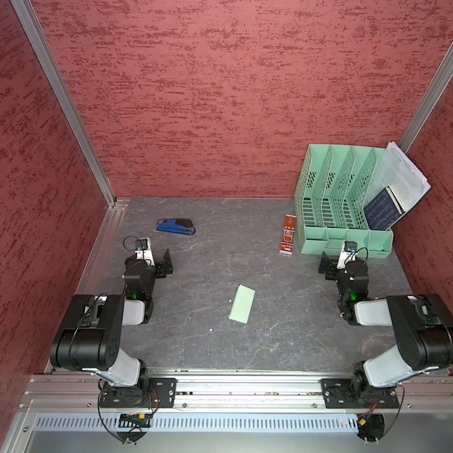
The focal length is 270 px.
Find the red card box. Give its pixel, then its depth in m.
(287, 242), 1.068 m
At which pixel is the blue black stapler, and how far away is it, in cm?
(174, 225), 108.6 cm
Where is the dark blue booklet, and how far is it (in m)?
(382, 211), 1.018 m
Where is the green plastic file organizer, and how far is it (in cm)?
(331, 194), 122.1 cm
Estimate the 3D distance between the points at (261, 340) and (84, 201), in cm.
82.5
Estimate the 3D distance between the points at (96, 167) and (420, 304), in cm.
114.2
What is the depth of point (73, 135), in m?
0.98
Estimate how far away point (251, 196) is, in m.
1.26
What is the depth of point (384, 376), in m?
0.59
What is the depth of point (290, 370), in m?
0.80
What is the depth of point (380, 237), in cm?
102.2
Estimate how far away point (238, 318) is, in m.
0.89
